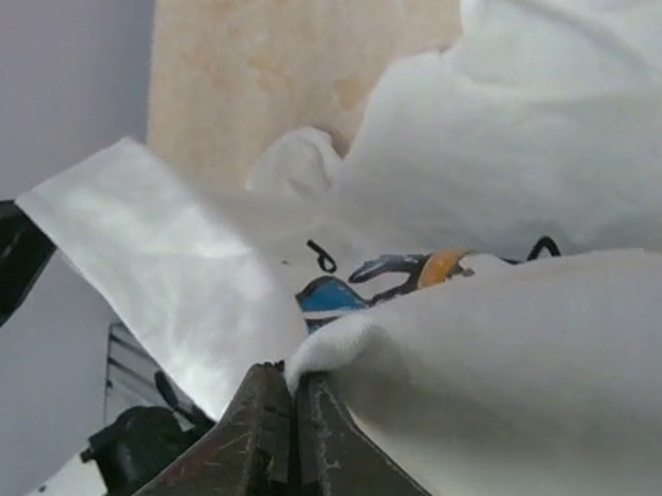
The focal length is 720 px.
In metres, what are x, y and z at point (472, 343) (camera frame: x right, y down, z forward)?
(0.028, 0.019, 0.142)

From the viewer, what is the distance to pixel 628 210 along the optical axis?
40.5 cm

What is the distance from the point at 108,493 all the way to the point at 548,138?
411 millimetres

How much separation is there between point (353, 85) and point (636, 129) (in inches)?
9.13

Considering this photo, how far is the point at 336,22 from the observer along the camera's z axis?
57.7 cm

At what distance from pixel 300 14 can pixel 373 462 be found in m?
0.57

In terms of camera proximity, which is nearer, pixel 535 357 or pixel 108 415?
pixel 535 357

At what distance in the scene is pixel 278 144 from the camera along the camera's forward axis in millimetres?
634

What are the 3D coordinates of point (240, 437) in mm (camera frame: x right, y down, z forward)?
(-12, 25, 94)

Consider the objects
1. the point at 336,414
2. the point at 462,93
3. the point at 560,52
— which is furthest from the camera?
the point at 462,93

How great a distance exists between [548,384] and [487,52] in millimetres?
351

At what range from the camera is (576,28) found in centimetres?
41.9

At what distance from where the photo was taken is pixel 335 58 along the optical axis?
0.58m

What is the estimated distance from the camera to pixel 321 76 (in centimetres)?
59.1

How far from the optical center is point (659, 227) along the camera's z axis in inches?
15.42

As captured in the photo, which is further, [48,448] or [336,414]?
[48,448]

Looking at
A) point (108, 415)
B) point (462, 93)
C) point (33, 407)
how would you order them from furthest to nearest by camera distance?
point (108, 415) > point (33, 407) > point (462, 93)

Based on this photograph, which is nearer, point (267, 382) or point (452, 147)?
point (267, 382)

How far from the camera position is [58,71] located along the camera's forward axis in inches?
31.19

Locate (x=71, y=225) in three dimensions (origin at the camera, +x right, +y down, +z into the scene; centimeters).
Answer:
(-13.4, -1.1, 36.7)

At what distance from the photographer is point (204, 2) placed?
72.0cm

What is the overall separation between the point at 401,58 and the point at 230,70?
229 mm

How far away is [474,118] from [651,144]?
0.12 m
